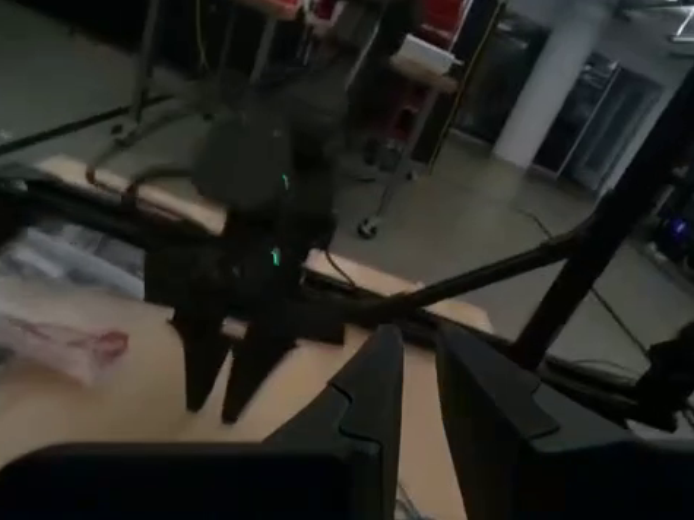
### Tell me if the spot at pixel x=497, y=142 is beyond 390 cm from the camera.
yes

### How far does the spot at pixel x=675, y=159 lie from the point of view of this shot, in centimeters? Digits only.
50.9

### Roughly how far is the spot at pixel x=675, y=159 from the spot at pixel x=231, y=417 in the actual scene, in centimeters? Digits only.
53.7

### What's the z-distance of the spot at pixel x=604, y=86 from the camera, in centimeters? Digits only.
523.5

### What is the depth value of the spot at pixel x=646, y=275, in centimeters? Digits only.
458.9

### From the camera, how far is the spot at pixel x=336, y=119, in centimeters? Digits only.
40.1

